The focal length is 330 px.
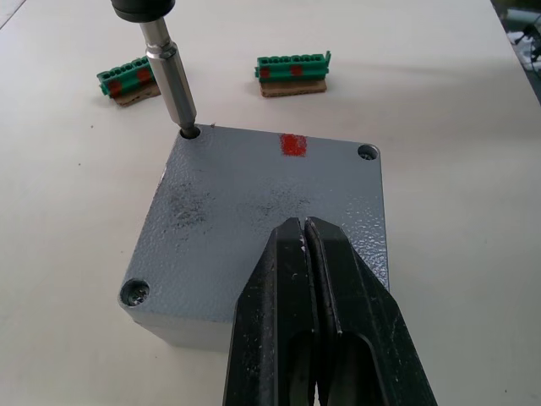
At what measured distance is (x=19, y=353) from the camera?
0.117 metres

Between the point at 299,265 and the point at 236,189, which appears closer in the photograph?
the point at 299,265

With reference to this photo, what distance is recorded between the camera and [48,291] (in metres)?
0.130

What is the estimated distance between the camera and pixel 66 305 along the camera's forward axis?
12.7 centimetres

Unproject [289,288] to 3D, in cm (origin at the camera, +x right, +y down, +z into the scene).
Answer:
(0.4, 1.8, 7.0)

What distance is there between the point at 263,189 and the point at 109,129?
0.120m

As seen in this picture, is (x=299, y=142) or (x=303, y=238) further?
(x=299, y=142)

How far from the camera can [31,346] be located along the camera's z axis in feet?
0.390

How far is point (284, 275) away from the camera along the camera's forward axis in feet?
0.242

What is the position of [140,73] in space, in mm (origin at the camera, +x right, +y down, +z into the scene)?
(-74, -74, 189)

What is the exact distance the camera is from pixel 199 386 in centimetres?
11.5

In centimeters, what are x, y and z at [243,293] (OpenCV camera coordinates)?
(-0.6, 2.0, 7.5)

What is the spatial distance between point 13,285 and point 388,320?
0.142m

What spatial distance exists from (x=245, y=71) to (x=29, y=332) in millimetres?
175

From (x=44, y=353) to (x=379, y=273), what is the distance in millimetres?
119

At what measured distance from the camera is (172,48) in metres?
0.090

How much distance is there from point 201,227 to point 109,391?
0.225 ft

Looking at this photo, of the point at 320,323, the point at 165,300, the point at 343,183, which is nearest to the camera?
the point at 320,323

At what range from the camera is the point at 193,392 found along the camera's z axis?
0.114 m

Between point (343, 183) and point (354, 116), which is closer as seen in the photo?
point (343, 183)

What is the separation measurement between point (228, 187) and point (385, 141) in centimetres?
11.3

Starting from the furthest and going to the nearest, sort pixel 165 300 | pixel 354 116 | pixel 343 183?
pixel 354 116
pixel 343 183
pixel 165 300

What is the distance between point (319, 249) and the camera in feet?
0.277
